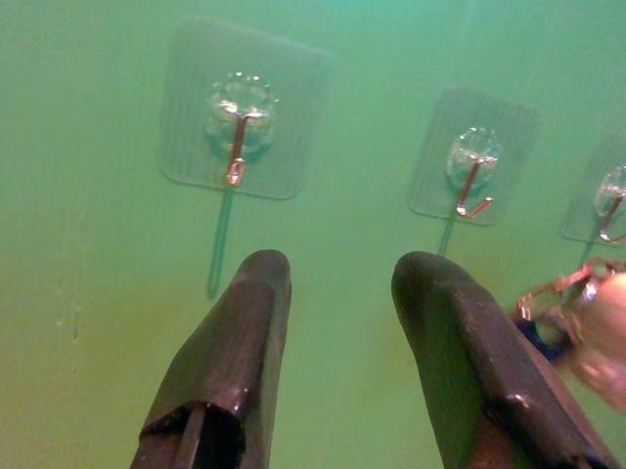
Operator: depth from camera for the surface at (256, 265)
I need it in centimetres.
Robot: 8.7
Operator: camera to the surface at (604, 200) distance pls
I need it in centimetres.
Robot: 20.8
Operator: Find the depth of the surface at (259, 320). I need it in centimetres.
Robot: 6.7
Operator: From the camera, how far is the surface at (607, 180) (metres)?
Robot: 0.203
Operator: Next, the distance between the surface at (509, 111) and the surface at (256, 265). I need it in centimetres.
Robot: 14.4
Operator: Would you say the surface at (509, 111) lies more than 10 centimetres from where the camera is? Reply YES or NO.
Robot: YES.
